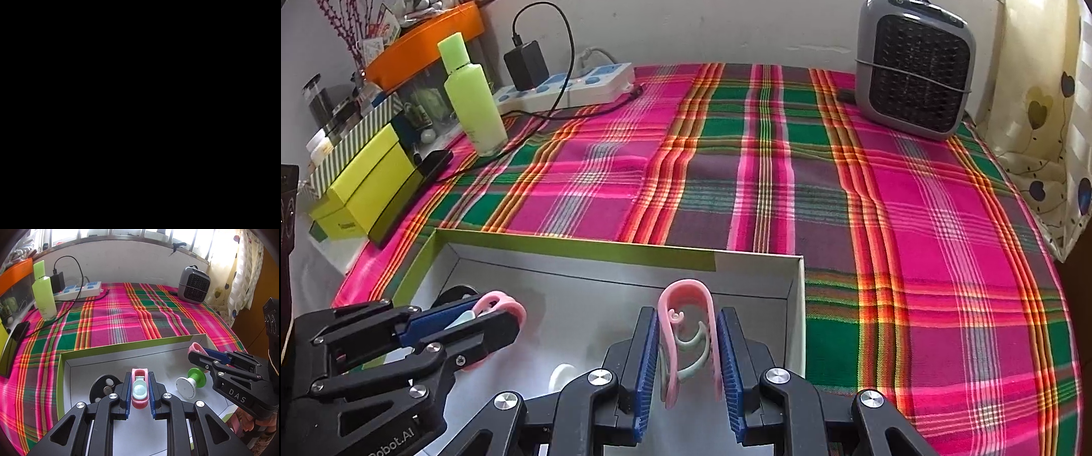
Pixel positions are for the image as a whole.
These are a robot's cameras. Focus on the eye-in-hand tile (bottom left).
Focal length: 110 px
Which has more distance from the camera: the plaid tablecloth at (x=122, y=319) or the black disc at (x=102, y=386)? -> the plaid tablecloth
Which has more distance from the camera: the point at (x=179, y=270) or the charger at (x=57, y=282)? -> the point at (x=179, y=270)
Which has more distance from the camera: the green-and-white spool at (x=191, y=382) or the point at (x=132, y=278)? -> the point at (x=132, y=278)
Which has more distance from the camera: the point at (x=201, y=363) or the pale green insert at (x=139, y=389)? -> the point at (x=201, y=363)
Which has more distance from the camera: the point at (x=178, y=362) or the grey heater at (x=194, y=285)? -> the grey heater at (x=194, y=285)
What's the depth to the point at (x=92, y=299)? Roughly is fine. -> 26cm
